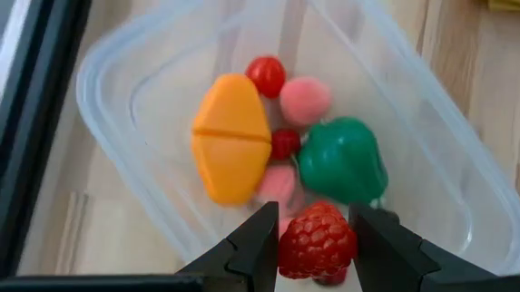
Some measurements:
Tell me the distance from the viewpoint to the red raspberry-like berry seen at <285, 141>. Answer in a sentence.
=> The camera is 0.181m from the red raspberry-like berry seen at <285, 141>.
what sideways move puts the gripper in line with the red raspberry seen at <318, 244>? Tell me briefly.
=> Best guess: 0.002m left.
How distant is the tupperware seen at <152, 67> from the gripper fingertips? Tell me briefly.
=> 0.162m in a straight line.
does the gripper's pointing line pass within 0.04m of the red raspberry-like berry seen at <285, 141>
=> Yes
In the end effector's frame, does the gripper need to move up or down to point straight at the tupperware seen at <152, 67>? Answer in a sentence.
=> For pointing at the tupperware seen at <152, 67>, the required vertical shift in the tool frame is up.
